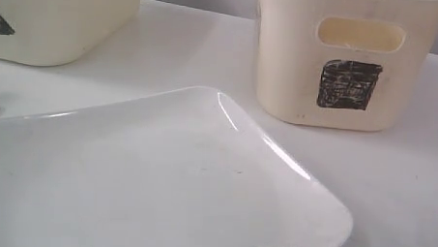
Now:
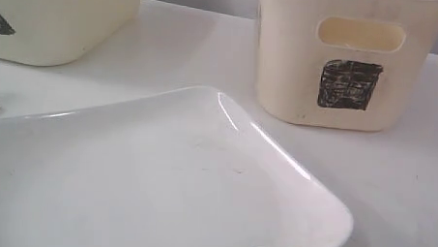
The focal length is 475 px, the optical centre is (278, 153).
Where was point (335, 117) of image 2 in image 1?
[334, 117]
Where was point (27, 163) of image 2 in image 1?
[27, 163]
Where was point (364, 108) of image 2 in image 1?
[363, 107]
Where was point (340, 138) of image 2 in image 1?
[340, 138]
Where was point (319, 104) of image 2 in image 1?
[319, 104]
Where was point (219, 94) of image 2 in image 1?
[219, 94]
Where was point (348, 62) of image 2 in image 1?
[348, 62]
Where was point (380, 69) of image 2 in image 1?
[380, 69]
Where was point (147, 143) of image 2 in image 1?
[147, 144]
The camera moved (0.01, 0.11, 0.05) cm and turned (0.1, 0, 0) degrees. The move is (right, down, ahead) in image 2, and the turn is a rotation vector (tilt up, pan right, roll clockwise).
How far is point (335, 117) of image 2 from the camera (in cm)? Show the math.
Match in image 1: (334, 117)
Lens distortion: small
With the camera's turn undone = (334, 117) rotated by (-0.1, 0, 0) degrees = (334, 118)
Parallax in x = 334 - 335 = -1 px, too small to triangulate
Depth ≈ 48.8 cm
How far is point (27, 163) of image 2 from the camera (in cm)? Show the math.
Match in image 1: (27, 163)
Lens distortion: small
With the camera's turn undone = (27, 163) rotated by (-0.1, 0, 0) degrees = (27, 164)
Parallax in y = 164 - 163 = 1 px, too small to triangulate
Depth ≈ 38.7 cm
